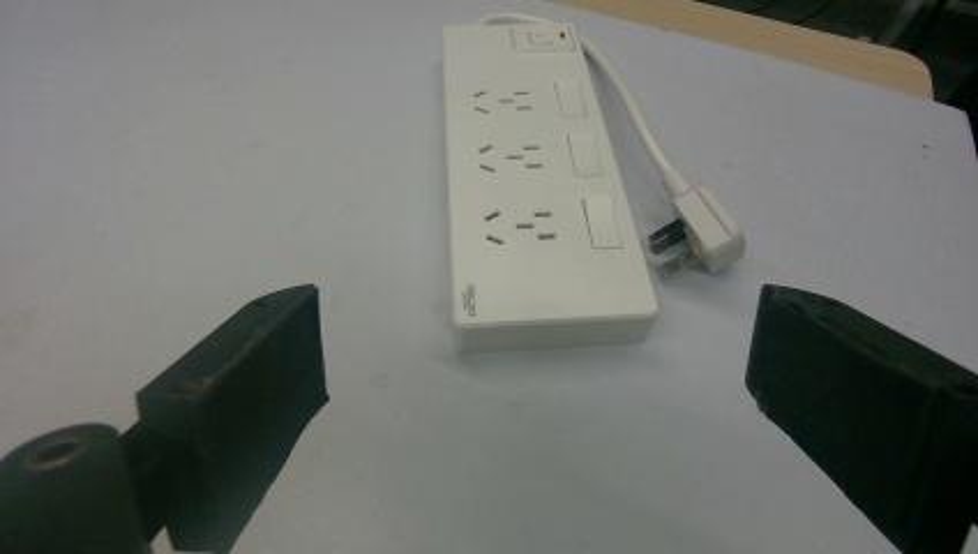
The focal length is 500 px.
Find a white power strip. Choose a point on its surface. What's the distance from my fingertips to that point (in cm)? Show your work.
Where the fingertips would meet: pixel (527, 305), depth ≈ 11.2 cm
White power strip: pixel (552, 285), depth ≈ 21.3 cm
Forward = object depth - fingertip depth = 21.3 - 11.2 = 10.1 cm
Right of the fingertips ≈ 1.8 cm
Down from the fingertips ≈ -0.3 cm
Total distance = √(forward² + right² + down²) = √(10.1² + 1.8² + (-0.3)²) = 10.3 cm
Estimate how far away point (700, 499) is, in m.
0.190
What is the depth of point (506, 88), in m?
0.282
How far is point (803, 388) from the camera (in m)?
0.083
